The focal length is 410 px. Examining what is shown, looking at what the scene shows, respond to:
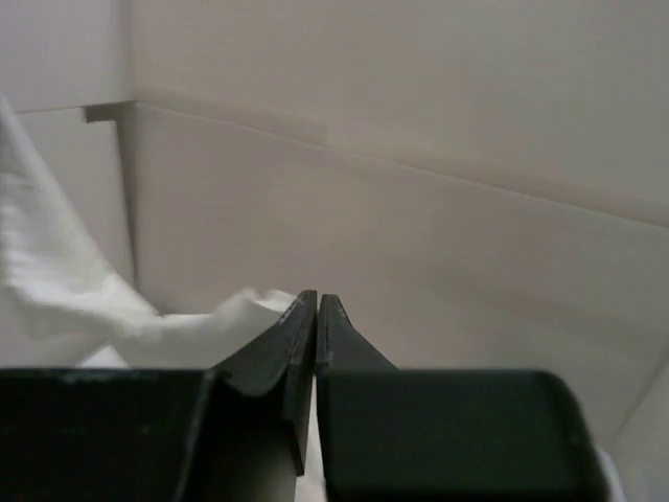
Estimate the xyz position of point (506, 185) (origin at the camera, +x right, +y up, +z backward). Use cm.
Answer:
(29.4, 12.3, -69.9)

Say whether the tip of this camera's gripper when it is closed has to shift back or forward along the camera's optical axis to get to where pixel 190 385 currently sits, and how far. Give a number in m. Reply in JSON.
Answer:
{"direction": "back", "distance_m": 0.113}

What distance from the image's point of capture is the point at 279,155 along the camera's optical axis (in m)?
0.823

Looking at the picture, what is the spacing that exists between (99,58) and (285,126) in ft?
1.171

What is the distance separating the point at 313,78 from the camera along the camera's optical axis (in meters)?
0.736

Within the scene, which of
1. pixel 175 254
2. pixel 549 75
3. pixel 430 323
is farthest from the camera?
pixel 175 254

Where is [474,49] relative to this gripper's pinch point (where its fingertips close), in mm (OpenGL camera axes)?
(221, 337, -477)

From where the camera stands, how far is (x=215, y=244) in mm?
979

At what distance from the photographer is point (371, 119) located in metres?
0.730

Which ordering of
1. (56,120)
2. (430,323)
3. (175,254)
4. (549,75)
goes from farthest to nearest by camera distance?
(175,254) > (430,323) > (56,120) > (549,75)

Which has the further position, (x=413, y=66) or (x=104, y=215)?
(x=104, y=215)

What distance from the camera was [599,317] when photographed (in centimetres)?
74.3

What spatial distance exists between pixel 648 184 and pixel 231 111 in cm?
74.2

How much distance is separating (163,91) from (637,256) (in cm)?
95.2

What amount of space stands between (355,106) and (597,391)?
0.727m

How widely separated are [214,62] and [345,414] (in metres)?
0.881

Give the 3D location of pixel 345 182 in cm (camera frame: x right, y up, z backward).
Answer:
(2.1, 14.5, -79.9)

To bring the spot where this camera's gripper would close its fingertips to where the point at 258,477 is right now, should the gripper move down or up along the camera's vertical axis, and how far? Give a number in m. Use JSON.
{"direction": "down", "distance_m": 0.018}

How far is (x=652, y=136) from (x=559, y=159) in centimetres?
12.2

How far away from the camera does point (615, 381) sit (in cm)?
78.3

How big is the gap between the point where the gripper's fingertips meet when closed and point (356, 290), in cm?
75.0

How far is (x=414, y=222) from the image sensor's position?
78.6cm

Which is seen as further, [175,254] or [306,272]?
[175,254]

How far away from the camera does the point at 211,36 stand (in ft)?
2.520

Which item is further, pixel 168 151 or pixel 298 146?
pixel 168 151

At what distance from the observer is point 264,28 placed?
72.9 centimetres

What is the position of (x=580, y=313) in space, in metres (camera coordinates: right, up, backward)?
(0.455, -0.104, -0.751)
